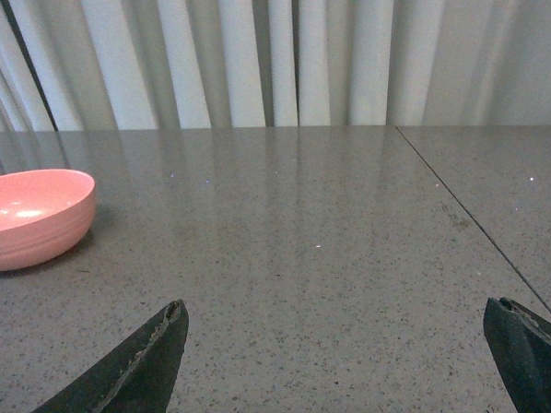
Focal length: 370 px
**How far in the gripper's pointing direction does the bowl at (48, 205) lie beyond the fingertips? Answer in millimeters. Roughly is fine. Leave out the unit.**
269

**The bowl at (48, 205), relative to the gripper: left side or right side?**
left

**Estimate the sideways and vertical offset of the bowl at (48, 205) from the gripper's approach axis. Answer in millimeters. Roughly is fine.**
left 272 and down 105

